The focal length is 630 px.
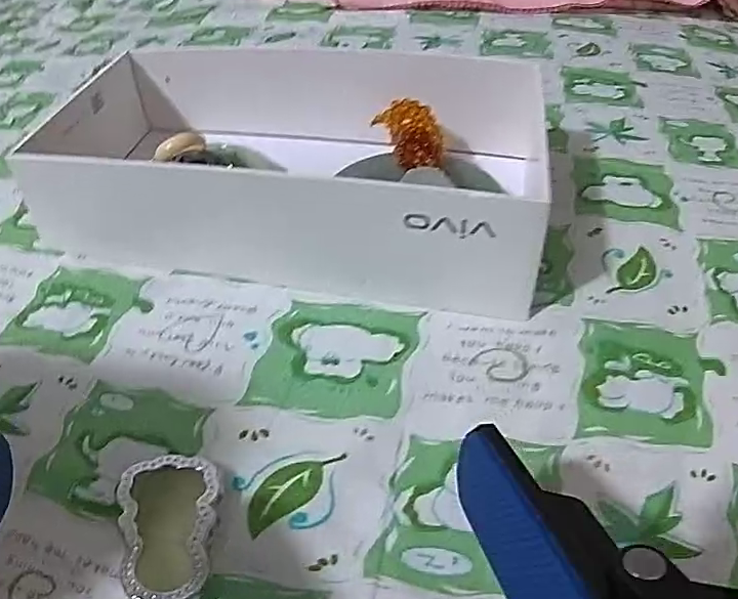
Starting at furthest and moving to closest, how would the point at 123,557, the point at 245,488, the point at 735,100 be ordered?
the point at 735,100
the point at 245,488
the point at 123,557

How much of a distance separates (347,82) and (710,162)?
17.1cm

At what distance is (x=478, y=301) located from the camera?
195 mm

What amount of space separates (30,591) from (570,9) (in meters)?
0.44

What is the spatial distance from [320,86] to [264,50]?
0.093 ft

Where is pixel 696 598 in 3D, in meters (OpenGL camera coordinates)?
(0.047, -0.040, -0.071)

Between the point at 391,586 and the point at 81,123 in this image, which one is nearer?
the point at 391,586

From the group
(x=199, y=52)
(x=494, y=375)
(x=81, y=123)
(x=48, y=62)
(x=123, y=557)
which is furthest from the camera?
(x=48, y=62)

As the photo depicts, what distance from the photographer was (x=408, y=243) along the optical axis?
18.6 centimetres

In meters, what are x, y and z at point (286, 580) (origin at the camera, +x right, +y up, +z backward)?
(-0.017, -0.066, -0.137)

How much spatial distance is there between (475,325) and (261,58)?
0.482 ft

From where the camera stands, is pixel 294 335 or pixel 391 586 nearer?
pixel 391 586

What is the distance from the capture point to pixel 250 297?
20.6cm

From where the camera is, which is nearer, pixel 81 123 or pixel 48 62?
pixel 81 123

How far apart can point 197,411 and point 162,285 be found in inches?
2.29

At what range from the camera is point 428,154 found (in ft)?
0.74

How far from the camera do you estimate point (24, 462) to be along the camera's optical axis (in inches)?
6.19

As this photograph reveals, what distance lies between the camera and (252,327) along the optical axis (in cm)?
19.7

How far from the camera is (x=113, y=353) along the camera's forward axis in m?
0.19

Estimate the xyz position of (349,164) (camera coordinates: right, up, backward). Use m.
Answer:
(-0.008, 0.056, -0.259)

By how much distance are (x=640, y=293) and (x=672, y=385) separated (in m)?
0.04

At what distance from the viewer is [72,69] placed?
1.184 feet

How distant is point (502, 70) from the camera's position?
23.3cm
